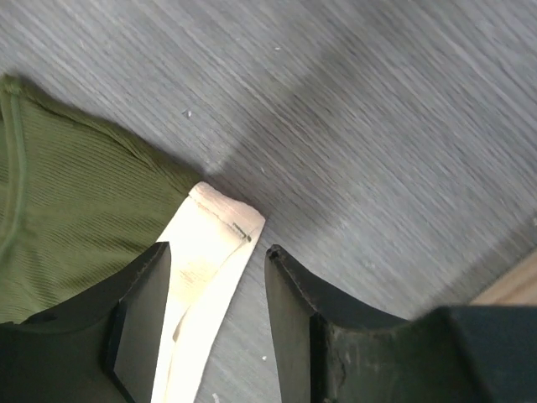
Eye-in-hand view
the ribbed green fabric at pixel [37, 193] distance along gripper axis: 0.056 m
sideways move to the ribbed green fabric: 0.102 m left
